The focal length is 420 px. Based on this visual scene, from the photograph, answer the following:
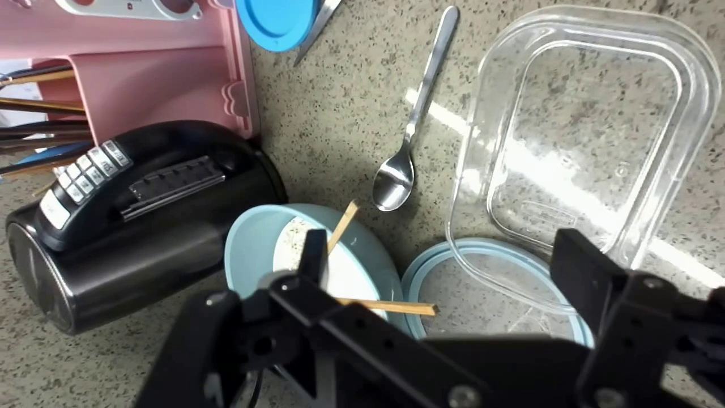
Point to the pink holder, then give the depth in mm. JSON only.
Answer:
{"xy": [159, 93], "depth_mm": 413}

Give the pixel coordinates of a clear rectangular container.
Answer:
(595, 113)

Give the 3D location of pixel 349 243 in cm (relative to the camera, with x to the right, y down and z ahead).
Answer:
(-1.4, 3.3, 35.4)

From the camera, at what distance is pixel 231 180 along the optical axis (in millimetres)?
464

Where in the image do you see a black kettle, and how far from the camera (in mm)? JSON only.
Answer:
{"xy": [142, 226], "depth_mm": 396}

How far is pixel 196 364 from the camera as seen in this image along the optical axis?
3.34 inches

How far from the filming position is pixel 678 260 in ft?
0.97

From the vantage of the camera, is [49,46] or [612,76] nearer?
[612,76]

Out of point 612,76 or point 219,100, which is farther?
point 219,100

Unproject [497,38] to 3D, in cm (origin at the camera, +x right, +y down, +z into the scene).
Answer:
(10.0, -12.7, 31.6)

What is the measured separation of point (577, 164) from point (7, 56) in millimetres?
436

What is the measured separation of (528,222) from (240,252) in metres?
0.30

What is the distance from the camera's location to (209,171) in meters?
0.45

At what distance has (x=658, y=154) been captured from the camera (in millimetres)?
282

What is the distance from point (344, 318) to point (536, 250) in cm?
29.9

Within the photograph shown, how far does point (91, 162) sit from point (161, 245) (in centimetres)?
11.6

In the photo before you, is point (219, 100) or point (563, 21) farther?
point (219, 100)

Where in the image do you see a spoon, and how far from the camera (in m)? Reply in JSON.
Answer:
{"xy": [405, 153], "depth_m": 0.388}

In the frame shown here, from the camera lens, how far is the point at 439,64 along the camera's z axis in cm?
34.6

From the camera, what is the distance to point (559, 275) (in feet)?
0.51

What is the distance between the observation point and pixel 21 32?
312 millimetres
